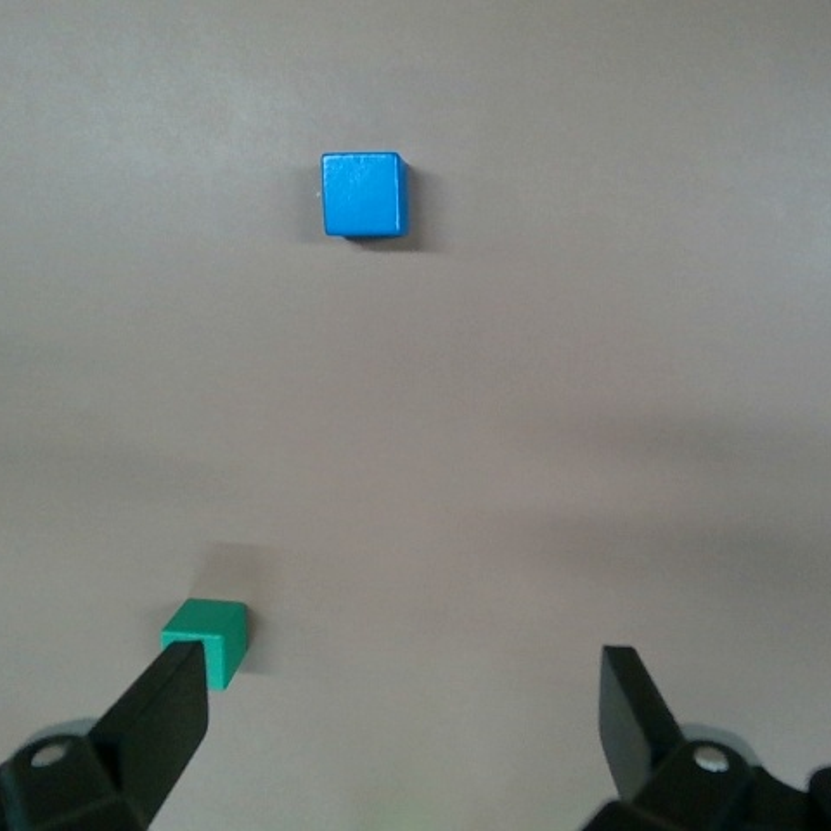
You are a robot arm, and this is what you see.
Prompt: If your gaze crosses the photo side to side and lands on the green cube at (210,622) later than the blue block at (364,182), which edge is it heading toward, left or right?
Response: left

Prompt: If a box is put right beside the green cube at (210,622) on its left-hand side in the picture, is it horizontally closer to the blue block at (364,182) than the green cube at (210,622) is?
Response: no

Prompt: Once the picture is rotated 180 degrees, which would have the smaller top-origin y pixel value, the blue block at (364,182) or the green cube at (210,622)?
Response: the green cube

